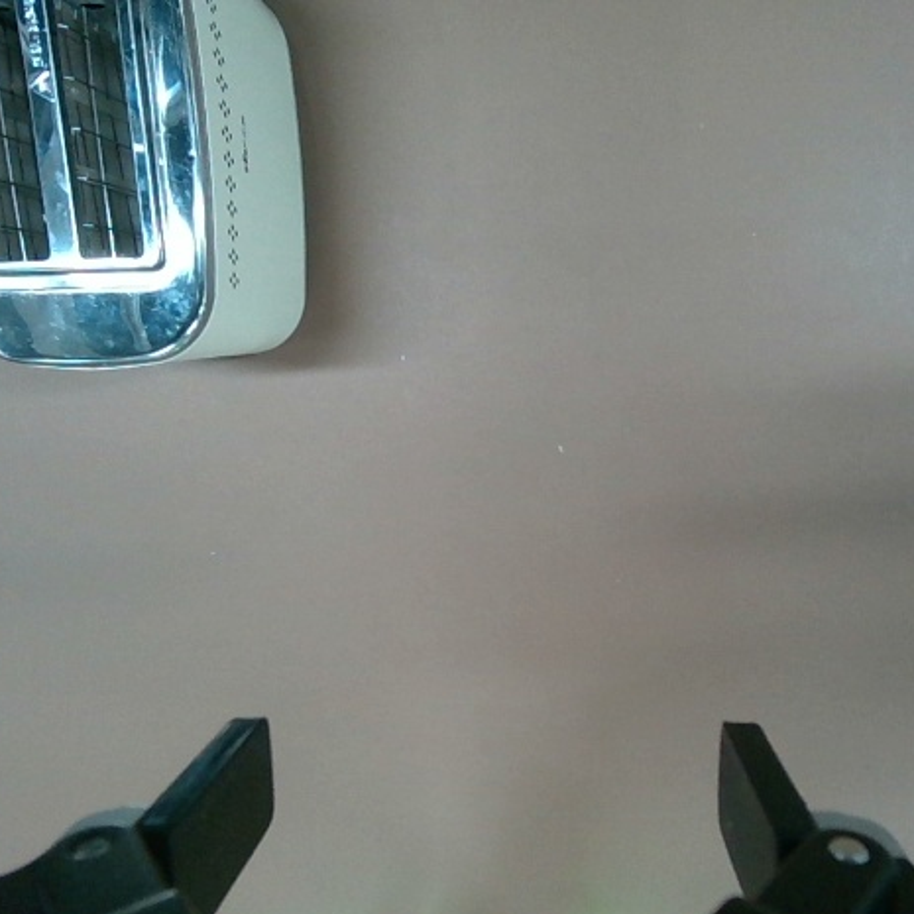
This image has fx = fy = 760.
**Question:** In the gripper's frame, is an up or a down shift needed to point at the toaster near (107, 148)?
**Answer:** up

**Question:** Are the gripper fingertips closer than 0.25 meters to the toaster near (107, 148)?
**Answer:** no

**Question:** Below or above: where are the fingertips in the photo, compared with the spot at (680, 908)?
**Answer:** above

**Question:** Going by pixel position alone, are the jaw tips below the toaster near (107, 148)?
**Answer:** yes

